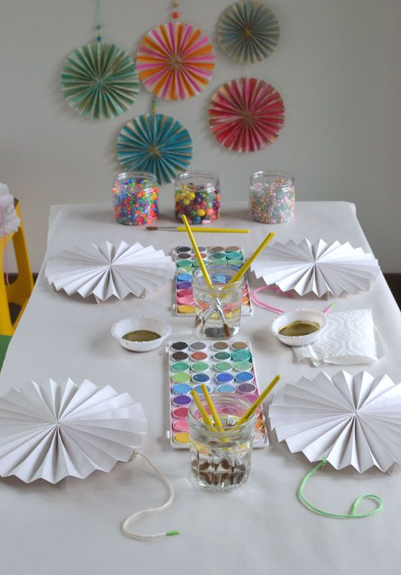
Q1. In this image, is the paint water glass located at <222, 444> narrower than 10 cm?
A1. yes

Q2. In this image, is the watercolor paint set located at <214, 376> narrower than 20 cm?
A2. yes

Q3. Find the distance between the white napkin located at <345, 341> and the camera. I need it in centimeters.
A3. Somewhere near 182.3 cm.

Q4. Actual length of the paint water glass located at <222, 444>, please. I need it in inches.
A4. Around 5.1 in long.

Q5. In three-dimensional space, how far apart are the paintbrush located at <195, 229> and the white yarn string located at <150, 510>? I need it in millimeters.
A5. It's about 892 mm.

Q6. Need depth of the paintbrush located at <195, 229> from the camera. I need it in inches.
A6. Its depth is about 89.9 in.

